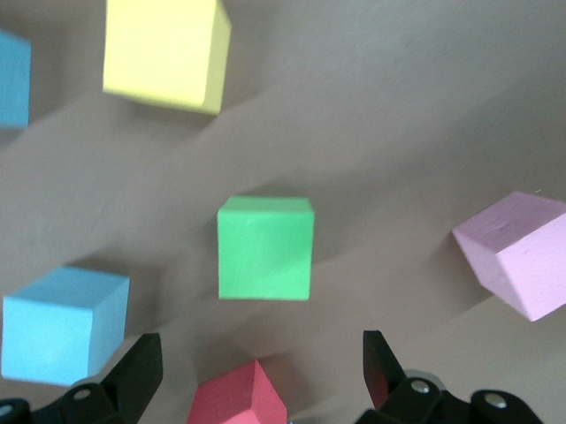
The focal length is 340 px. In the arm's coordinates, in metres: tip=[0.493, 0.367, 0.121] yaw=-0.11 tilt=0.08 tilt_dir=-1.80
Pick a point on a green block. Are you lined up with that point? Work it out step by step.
Green block: pixel (264, 246)
Going straight down, the gripper lands at: (268, 284)
Offset right in the picture: about -0.002 m
Offset up in the picture: about 0.026 m
Picture right, in the arm's axes = (cos(yaw), sin(yaw)) = (cos(-0.11), sin(-0.11)) = (0.994, -0.110)
Picture up, in the arm's axes = (-sin(yaw), cos(yaw)) = (0.110, 0.994)
Move = offset right * picture right + offset up * picture up = -0.002 * (0.994, -0.110) + 0.026 * (0.110, 0.994) = (0.001, 0.026) m
New position = tip + move = (0.493, 0.367) + (0.001, 0.026) = (0.494, 0.393) m
Length of the move = sqrt(0.001^2 + 0.026^2) = 0.026 m
Lined up (within 0.02 m)? 0.026 >= 0.02, so no
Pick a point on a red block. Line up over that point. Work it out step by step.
Red block: pixel (239, 394)
Going straight down, the gripper lands at: (268, 284)
Offset right in the picture: about -0.026 m
Offset up in the picture: about -0.101 m
Picture right, in the arm's axes = (cos(yaw), sin(yaw)) = (cos(-0.11), sin(-0.11)) = (0.994, -0.110)
Picture up, in the arm's axes = (-sin(yaw), cos(yaw)) = (0.110, 0.994)
Move = offset right * picture right + offset up * picture up = -0.026 * (0.994, -0.110) + (-0.101) * (0.110, 0.994) = (-0.037, -0.098) m
New position = tip + move = (0.493, 0.367) + (-0.037, -0.098) = (0.456, 0.269) m
Length of the move = sqrt((-0.037)^2 + (-0.098)^2) = 0.105 m
Lined up before moving (within 0.02 m)? 0.105 >= 0.02, so no
